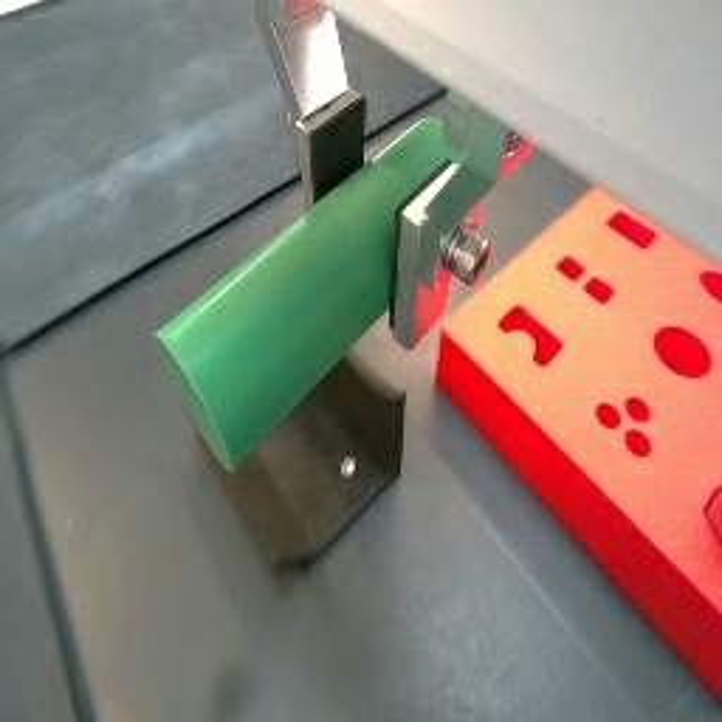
**Question:** What's the camera depth reading for the spot at (562,314)?
**Answer:** 32.4 cm

**Question:** Work out how far the spot at (86,531) is from the camera's viewpoint.
**Answer:** 31.1 cm

**Question:** camera distance: the spot at (131,627) less than the spot at (511,60)? Answer yes or no.
**Answer:** no

